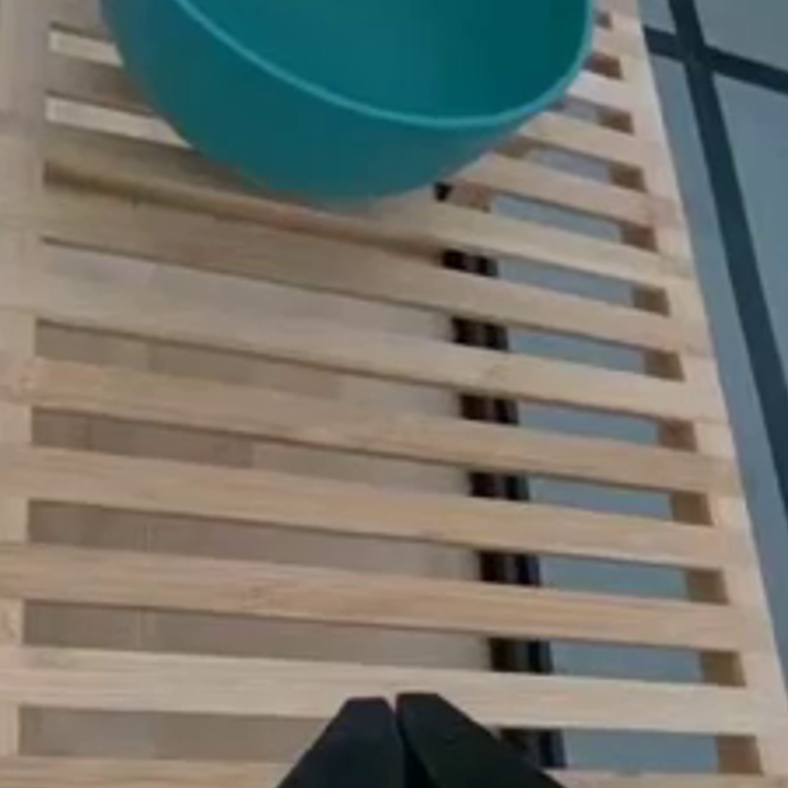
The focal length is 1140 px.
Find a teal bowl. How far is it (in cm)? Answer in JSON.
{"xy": [351, 43], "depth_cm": 35.6}
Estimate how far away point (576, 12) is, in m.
0.312
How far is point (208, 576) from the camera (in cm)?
30.0
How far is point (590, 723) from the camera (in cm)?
32.4
